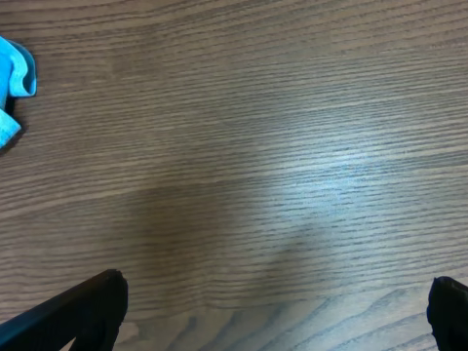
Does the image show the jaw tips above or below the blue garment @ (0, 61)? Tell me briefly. In the image, the jaw tips are below the blue garment @ (0, 61).
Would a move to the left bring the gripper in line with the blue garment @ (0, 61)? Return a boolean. True
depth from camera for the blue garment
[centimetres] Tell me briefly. 20.5 cm or so.
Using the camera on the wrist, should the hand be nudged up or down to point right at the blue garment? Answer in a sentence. Shift up.
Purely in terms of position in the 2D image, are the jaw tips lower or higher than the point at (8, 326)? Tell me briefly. In the 2D image, the jaw tips appear higher than the point at (8, 326).
